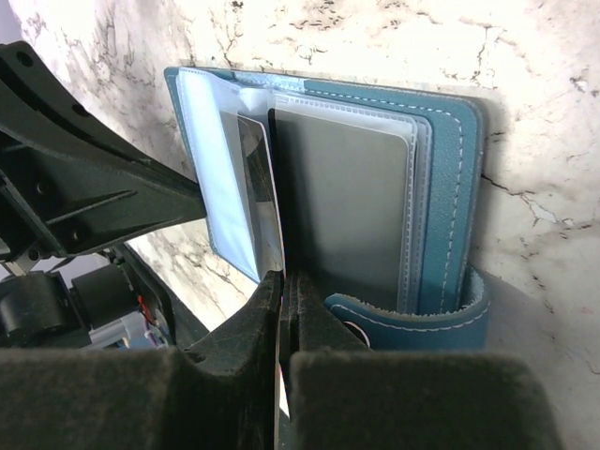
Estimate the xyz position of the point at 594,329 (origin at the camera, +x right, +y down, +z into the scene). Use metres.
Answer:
(0.063, 0.022, 0.085)

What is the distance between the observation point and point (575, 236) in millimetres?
81

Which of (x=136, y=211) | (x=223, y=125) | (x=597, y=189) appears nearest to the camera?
(x=597, y=189)

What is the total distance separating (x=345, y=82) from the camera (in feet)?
0.372

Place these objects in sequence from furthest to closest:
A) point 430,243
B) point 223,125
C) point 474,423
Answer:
1. point 223,125
2. point 430,243
3. point 474,423

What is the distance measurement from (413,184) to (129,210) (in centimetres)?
16.1

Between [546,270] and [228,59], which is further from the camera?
[228,59]

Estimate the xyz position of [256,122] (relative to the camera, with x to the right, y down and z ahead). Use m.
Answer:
(-0.015, -0.035, 0.138)

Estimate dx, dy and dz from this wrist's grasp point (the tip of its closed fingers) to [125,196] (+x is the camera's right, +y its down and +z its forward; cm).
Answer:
(-8.4, -3.4, 5.7)

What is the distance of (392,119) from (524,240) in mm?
41

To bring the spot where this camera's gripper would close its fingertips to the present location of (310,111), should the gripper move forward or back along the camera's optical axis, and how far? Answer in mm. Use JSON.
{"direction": "back", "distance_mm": 29}

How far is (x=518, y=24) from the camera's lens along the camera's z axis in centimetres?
7.6

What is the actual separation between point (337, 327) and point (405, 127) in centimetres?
4.9

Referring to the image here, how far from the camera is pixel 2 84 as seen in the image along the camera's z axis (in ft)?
0.607

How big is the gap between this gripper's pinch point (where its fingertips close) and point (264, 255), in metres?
0.030

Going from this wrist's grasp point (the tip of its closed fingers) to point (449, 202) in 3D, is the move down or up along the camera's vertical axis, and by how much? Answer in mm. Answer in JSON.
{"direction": "up", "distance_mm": 25}

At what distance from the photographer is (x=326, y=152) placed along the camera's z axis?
0.121 metres

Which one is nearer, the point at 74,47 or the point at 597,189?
the point at 597,189

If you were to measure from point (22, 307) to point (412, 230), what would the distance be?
41.6 centimetres

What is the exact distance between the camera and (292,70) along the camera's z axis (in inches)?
5.22

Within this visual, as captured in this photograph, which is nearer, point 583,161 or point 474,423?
point 474,423

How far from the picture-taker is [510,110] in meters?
0.083

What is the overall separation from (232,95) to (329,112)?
0.164 feet

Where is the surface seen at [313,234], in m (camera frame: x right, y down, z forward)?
(0.005, 0.003, 0.143)

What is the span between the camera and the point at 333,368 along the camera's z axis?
0.033m

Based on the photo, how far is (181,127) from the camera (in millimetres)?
202
